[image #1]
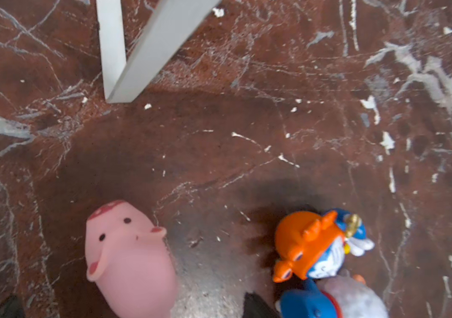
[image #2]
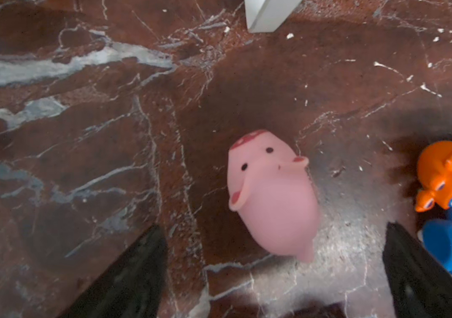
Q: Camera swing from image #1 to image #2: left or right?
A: left
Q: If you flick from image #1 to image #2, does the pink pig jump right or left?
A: right
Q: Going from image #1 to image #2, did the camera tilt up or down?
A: down
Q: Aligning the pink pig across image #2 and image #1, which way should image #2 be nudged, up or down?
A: down
